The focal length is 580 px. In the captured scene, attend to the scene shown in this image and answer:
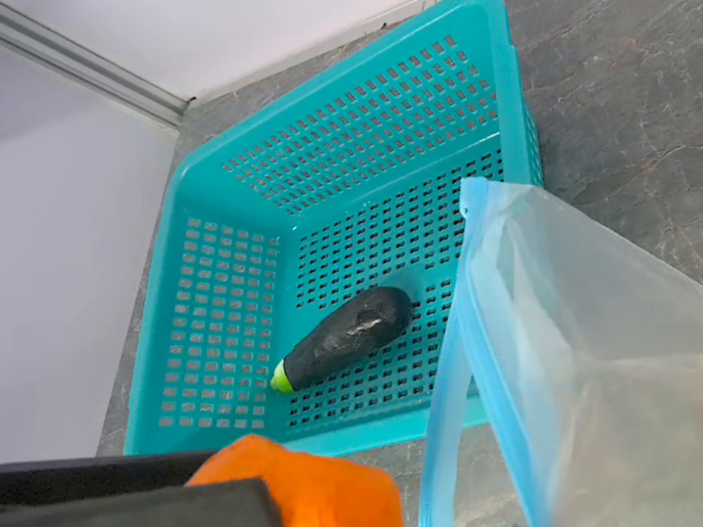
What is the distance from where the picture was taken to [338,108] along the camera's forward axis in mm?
472

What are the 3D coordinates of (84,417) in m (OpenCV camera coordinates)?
(-0.280, 0.161, 0.794)

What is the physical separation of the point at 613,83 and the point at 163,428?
0.415 m

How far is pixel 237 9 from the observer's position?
70.5 centimetres

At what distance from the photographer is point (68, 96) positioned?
85.0cm

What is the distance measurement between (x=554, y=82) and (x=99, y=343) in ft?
2.040

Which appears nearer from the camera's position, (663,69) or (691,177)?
(691,177)

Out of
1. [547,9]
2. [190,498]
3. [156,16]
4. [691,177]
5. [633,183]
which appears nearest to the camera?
[190,498]

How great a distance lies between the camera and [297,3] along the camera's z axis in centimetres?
67.1

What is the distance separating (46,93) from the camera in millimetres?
837

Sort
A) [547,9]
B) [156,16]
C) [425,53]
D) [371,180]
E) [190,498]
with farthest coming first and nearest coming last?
[156,16]
[371,180]
[547,9]
[425,53]
[190,498]

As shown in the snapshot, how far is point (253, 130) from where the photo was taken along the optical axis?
0.515 metres

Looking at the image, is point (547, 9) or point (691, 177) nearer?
point (691, 177)

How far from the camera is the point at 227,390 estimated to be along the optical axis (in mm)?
540

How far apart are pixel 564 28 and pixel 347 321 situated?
0.278 metres

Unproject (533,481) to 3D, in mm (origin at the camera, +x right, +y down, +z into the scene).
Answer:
(29, 33, 90)

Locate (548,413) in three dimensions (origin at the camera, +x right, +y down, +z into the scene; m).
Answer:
(0.034, 0.024, 0.096)

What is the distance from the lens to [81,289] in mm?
818

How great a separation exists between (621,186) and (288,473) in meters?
0.303

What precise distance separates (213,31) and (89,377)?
0.402 metres

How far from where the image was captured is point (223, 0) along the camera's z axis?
0.695m

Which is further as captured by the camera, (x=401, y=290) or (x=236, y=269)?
(x=236, y=269)

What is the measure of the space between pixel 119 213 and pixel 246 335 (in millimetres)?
367
